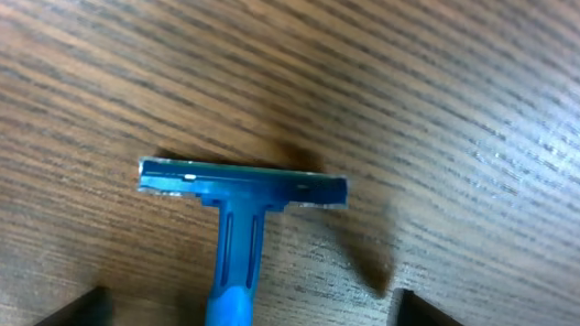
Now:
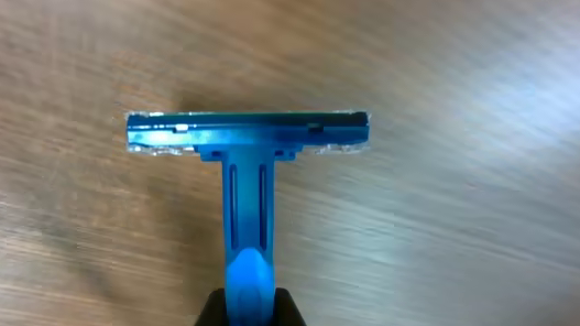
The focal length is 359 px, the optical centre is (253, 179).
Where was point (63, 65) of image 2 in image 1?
[101, 195]
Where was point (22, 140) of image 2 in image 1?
[55, 256]
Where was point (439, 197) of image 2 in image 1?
[451, 302]
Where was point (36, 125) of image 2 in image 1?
[71, 243]
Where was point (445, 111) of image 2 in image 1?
[453, 229]
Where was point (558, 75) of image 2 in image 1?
[556, 198]
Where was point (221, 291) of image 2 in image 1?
on the gripper
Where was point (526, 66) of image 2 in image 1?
[526, 191]
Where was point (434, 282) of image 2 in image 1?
out of view
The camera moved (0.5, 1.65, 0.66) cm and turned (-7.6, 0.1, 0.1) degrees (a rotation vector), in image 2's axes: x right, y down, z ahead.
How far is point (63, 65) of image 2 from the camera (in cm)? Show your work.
Same point in image 1: (101, 195)
Lens distortion: small
Corrected for the turn = (101, 195) rotated by (7.6, -0.1, -0.1) degrees = (100, 148)
Parallax in y = 148 - 65 = 83 px
Pixels from centre = 148 - 179 = -31 px
Depth = (focal length × move down - pixels from centre × move ahead) / parallax = (359 × 1.65 - (-31) × 0.66) / 83 = (592.35 - (-20.46)) / 83 = 612.81 / 83 = 7.4 cm
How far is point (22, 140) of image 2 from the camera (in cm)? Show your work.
Same point in image 1: (55, 256)
Lens distortion: small
Corrected for the turn = (55, 256) rotated by (7.6, -0.1, -0.1) degrees = (58, 208)
Parallax in y = 208 - 140 = 68 px
Pixels from centre = 208 - 179 = 29 px
Depth = (focal length × move down - pixels from centre × move ahead) / parallax = (359 × 1.65 - 29 × 0.66) / 68 = (592.35 - 19.14) / 68 = 573.21 / 68 = 8.4 cm
